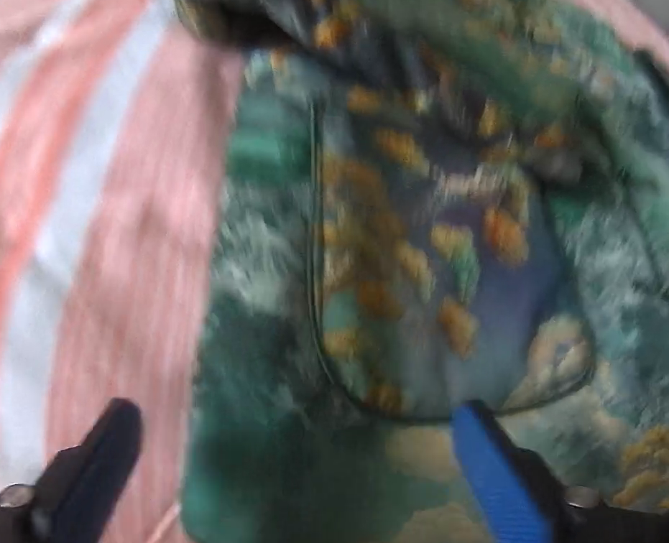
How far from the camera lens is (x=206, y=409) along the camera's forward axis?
14.4cm

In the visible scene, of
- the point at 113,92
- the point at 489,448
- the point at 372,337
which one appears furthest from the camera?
the point at 113,92

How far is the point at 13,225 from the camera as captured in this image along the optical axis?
18.1 cm

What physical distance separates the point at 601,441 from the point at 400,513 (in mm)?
107

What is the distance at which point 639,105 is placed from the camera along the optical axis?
0.37m

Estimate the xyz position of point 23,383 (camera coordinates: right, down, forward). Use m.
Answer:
(-0.133, 0.048, 0.153)

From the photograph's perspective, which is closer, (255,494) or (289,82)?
(255,494)

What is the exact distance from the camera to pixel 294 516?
0.14 meters

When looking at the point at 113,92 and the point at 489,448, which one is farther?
the point at 113,92

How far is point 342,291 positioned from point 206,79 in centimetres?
16.6

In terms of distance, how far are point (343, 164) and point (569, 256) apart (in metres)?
0.14

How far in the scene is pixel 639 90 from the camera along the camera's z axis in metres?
0.39

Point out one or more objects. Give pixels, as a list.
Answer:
- green patterned jacket (444, 256)

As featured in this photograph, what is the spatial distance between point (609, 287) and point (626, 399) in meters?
0.07

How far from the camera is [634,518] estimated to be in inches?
2.57

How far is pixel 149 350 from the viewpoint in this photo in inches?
6.68

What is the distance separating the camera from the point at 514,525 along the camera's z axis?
75 millimetres

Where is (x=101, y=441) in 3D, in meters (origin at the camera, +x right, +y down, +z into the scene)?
(-0.048, 0.035, 0.079)
